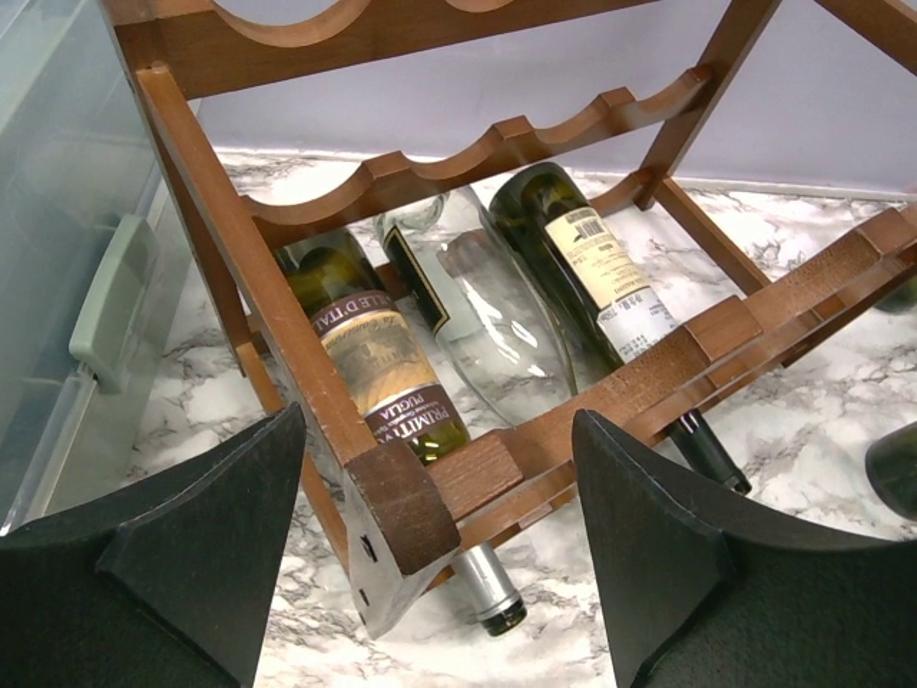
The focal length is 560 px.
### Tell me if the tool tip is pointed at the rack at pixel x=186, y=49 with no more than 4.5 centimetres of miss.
No.

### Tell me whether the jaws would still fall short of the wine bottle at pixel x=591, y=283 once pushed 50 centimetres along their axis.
No.

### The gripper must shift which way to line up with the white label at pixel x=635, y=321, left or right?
right

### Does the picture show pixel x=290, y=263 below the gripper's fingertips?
No.

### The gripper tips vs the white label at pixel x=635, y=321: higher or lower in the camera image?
Lower.

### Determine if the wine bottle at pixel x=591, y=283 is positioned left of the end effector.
No.

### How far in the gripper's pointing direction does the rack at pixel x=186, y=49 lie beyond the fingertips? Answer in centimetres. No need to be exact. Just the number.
14

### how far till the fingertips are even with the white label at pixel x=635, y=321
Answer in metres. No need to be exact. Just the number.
0.19

